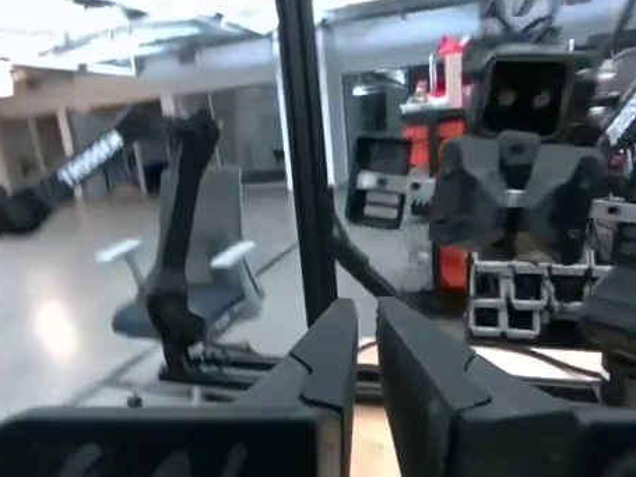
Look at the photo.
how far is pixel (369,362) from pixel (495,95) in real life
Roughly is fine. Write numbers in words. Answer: fifty-one centimetres
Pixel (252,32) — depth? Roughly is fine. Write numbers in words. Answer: four hundred fifty-nine centimetres
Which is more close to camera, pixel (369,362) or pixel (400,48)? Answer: pixel (369,362)
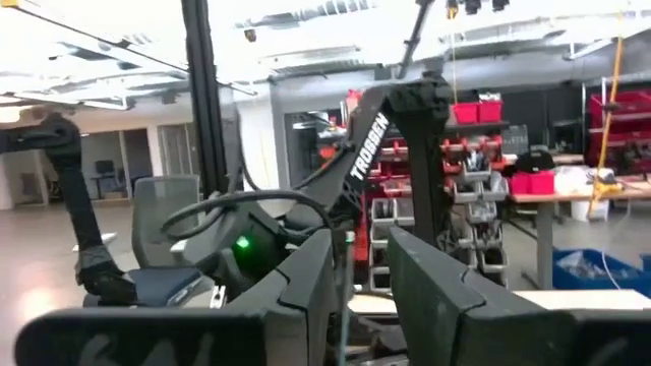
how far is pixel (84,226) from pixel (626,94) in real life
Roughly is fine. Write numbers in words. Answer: five hundred eighteen centimetres
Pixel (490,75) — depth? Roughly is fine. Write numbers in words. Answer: four hundred twenty centimetres
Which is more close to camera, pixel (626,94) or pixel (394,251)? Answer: pixel (394,251)
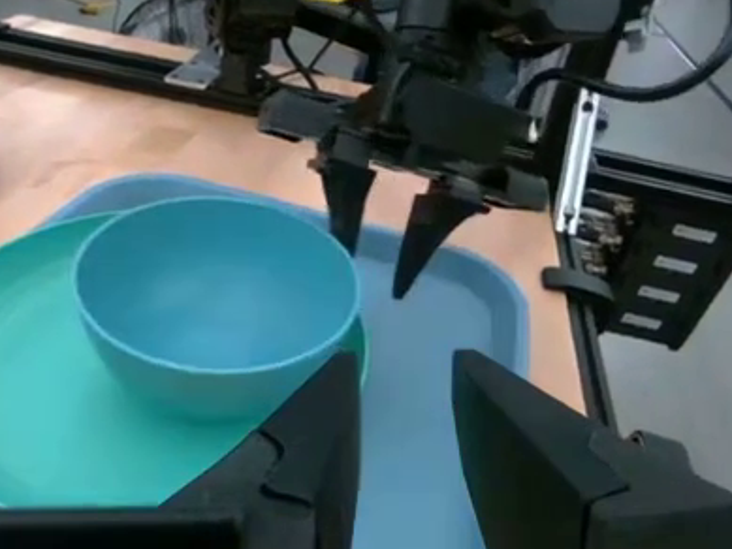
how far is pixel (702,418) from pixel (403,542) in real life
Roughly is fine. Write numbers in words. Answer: one hundred sixty centimetres
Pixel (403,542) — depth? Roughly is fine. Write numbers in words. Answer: thirty-one centimetres
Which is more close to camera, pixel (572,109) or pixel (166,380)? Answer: pixel (166,380)
